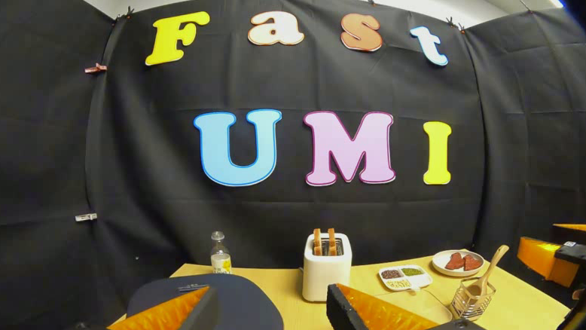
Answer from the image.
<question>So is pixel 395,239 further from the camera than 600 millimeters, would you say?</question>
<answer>yes</answer>
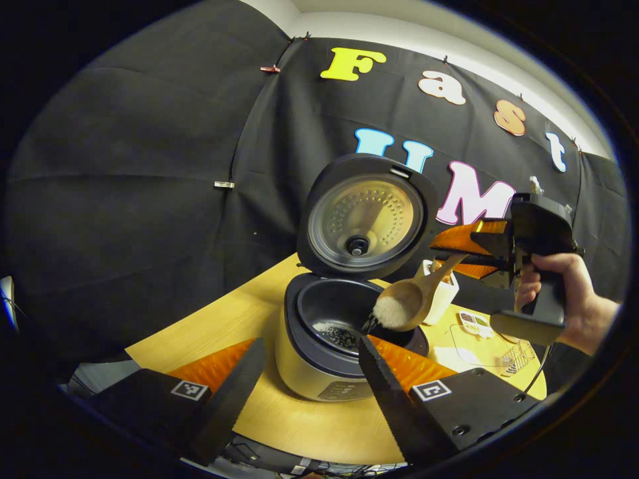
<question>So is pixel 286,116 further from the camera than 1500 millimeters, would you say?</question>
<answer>no</answer>
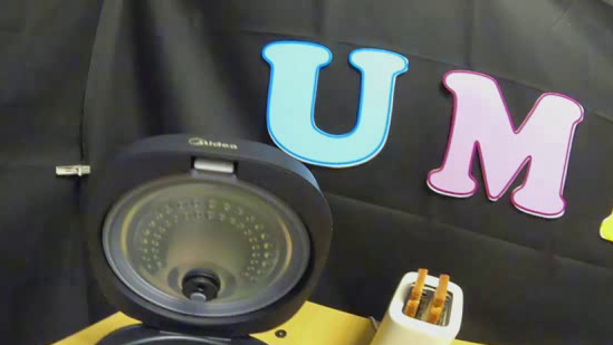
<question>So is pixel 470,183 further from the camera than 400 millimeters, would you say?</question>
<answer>yes</answer>
